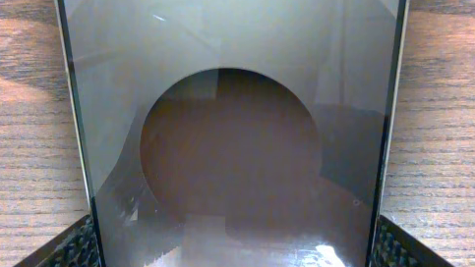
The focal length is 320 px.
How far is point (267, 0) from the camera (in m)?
0.073
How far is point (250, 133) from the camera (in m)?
0.084
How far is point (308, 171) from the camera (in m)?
0.086
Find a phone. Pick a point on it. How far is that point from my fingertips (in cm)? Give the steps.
Where the fingertips would meet: pixel (240, 234), depth: about 9.5 cm
Phone: pixel (233, 40), depth: about 7.6 cm
Ahead = object depth - fingertip depth = 7.6 - 9.5 = -1.9 cm
Right of the fingertips: about -0.1 cm
Down from the fingertips: about -5.3 cm
Total distance = sqrt(ahead^2 + right^2 + down^2) = sqrt((-1.9)^2 + (-0.1)^2 + (-5.3)^2) = 5.6 cm
